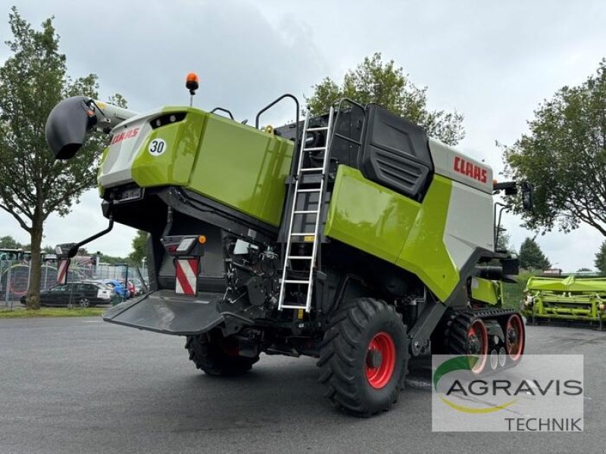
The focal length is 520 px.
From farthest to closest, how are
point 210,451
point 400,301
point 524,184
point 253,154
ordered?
point 524,184
point 400,301
point 253,154
point 210,451

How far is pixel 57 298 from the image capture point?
21594mm

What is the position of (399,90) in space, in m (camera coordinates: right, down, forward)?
(3.75, -5.31, 20.17)

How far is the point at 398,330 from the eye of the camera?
5.29 metres

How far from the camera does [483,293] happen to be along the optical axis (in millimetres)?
7691

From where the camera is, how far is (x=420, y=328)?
586cm

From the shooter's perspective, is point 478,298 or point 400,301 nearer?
point 400,301

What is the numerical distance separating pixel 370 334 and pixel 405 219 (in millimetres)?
1276

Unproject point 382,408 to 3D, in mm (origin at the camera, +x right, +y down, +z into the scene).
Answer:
(782, 1782, 5082)

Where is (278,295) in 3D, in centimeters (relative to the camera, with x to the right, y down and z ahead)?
(-23, 63, 480)

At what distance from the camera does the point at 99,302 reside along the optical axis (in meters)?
22.3

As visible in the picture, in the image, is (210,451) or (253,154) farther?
(253,154)

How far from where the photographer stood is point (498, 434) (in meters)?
4.63

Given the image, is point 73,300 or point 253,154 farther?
point 73,300

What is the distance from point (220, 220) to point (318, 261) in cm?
96

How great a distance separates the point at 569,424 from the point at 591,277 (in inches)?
524

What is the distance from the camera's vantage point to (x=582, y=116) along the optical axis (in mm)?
22281

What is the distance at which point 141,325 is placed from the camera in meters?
4.72

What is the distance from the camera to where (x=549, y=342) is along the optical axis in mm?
11508

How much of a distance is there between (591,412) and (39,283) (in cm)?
1828

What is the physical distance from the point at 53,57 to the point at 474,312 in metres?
17.3

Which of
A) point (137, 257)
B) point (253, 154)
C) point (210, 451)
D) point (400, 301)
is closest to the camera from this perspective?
point (210, 451)

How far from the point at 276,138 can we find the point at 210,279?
152 cm
